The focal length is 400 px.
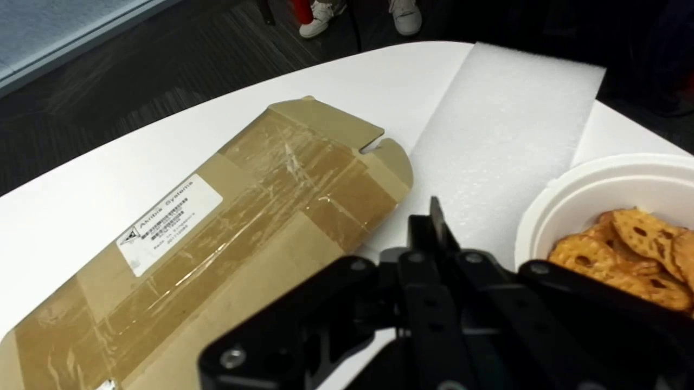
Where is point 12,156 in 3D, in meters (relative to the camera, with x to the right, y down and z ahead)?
(-1.462, -0.173, 1.727)

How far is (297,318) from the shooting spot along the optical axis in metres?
0.097

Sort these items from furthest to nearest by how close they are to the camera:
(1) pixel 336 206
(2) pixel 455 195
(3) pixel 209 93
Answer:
(3) pixel 209 93 → (2) pixel 455 195 → (1) pixel 336 206

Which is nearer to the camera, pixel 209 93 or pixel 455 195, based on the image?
pixel 455 195

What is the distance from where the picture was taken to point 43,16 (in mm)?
1928

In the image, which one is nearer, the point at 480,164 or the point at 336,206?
the point at 336,206

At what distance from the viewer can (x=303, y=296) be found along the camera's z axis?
0.350ft

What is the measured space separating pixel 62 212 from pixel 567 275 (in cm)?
43.9

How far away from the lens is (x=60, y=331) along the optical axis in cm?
26.0

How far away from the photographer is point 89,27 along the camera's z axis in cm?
206.1

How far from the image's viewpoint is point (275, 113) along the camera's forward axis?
32.8 cm

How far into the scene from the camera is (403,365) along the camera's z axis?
0.085 meters

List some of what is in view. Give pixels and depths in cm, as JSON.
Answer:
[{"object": "silver spatula", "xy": [437, 218], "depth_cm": 16.0}]

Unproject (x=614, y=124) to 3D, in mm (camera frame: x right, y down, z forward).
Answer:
(213, -59, 322)

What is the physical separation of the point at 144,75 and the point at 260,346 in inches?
80.92

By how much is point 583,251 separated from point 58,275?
1.353 ft

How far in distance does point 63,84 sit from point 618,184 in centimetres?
235.9

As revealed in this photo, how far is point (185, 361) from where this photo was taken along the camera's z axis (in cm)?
22.3
